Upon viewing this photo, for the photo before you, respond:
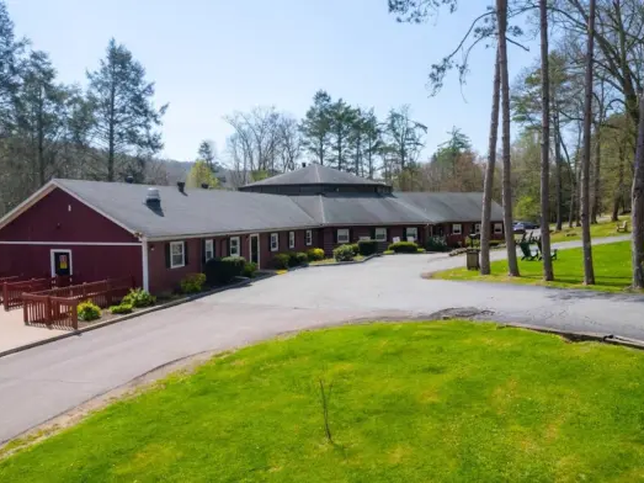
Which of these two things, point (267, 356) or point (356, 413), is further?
point (267, 356)

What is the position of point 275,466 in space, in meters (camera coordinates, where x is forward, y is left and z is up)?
(6.21, 0.58, -2.79)

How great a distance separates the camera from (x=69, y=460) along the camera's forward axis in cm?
672

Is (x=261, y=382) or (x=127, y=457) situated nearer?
(x=127, y=457)

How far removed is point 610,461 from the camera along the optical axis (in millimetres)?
5688

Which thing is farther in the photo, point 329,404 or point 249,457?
point 329,404

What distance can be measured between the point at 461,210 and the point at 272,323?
3421 cm

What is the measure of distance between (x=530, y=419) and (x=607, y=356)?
9.70 feet

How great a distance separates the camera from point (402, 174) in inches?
2756

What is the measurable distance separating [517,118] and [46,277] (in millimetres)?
41428

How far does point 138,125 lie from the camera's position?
44.1 metres

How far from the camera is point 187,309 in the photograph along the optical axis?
18.0 meters

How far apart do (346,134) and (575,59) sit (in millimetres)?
40732

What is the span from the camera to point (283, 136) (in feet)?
235

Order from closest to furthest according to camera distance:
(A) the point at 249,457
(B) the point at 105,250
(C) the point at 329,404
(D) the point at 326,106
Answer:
(A) the point at 249,457
(C) the point at 329,404
(B) the point at 105,250
(D) the point at 326,106

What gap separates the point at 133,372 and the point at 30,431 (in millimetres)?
2849

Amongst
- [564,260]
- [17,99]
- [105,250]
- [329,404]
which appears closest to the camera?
[329,404]

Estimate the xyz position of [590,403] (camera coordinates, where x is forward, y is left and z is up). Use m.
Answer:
(7.09, -3.74, -2.26)

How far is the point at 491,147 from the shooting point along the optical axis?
72.8ft

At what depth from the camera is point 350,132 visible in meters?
66.1

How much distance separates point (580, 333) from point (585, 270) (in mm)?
8737

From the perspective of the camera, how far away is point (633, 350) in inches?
362

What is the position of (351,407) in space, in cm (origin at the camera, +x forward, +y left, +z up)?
(776, -45, -256)
